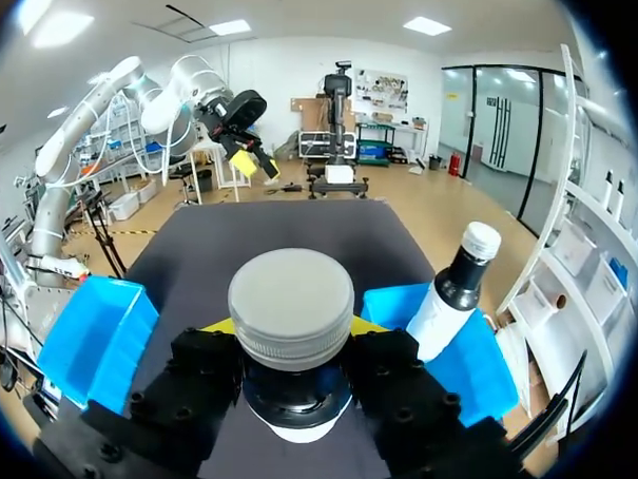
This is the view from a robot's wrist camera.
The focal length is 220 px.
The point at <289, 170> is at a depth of 3.324 metres.
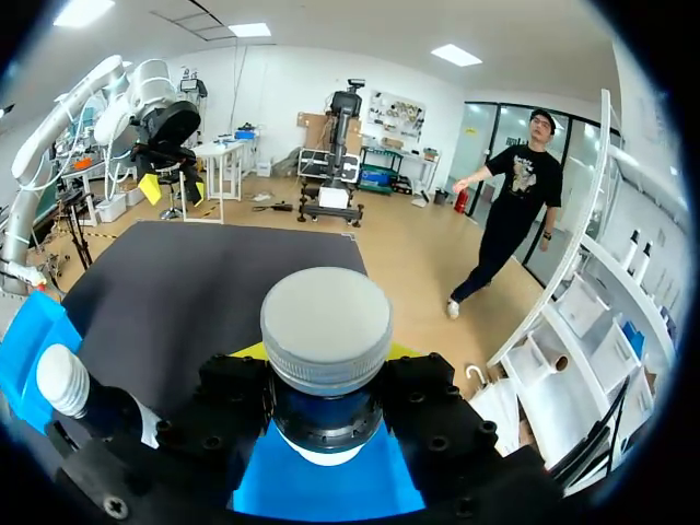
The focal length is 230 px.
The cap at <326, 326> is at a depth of 0.075 metres.
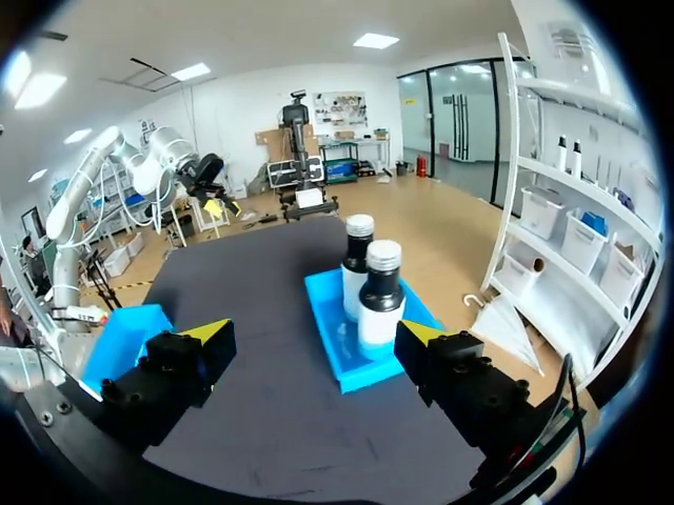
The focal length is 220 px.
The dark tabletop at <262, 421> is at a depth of 0.244 metres.
